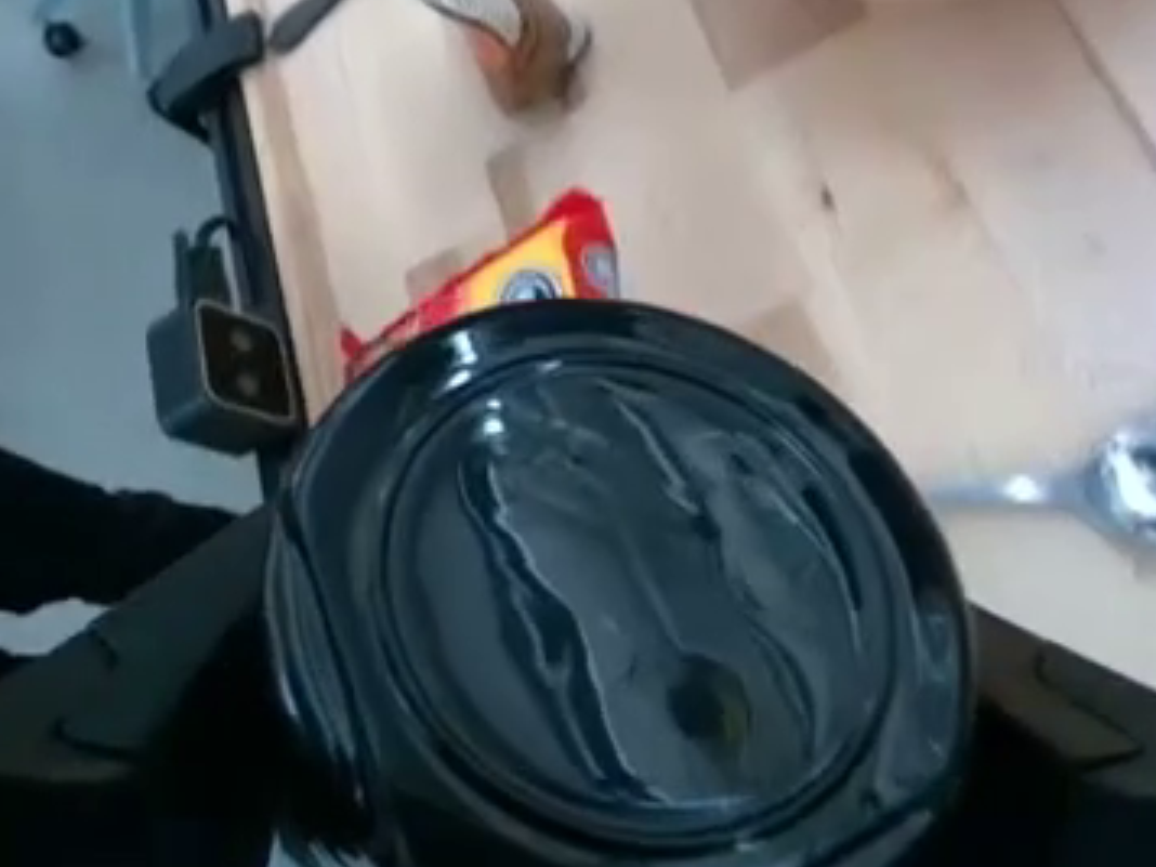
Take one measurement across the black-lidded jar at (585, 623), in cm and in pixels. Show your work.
Actual size ≈ 4.1 cm
Endpoints: (267, 623), (966, 623)
Size in pixels = 966 - 267 = 699 px
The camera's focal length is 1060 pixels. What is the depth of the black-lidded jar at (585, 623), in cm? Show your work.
Distance from the camera = focal length × actual size / size in pixels = 1060 × 4.1 / 699 = 6.2 cm
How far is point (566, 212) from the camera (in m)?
0.30
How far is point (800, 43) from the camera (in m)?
0.33
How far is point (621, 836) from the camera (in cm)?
5.4
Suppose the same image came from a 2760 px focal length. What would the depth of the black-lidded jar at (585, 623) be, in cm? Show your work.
Distance from the camera = focal length × actual size / size in pixels = 2760 × 4.1 / 699 = 16.2 cm
